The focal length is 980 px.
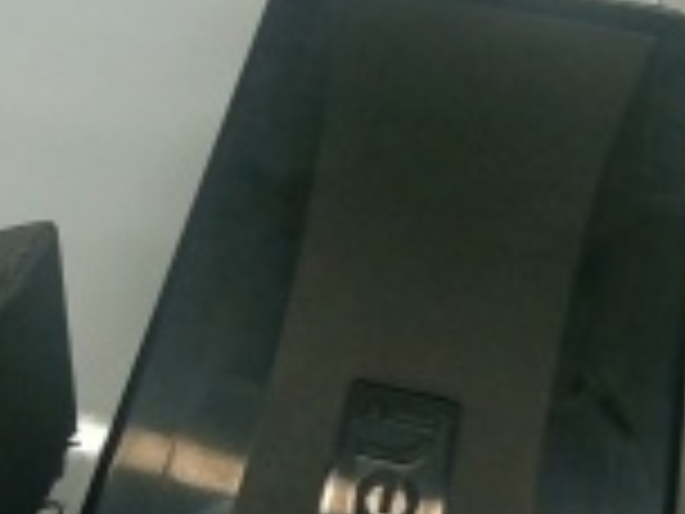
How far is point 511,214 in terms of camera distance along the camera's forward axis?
4.15 inches

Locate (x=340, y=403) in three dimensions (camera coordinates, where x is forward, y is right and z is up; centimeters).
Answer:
(9.5, 0.0, -1.4)

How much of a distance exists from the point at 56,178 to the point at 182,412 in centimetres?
6.1

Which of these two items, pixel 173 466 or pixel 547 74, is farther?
pixel 547 74

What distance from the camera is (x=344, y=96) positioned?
0.112 m

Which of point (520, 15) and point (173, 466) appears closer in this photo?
point (173, 466)

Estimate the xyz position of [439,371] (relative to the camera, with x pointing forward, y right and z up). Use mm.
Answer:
(97, 10, -11)

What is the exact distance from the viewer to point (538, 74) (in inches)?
4.52

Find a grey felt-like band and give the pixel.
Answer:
[439,272]

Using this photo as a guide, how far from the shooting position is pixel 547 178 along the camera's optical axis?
10.8cm

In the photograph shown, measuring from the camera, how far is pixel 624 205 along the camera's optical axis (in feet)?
0.349

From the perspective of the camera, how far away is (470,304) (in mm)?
100

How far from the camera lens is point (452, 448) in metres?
0.093

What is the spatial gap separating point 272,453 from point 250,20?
86mm

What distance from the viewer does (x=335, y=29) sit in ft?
0.384
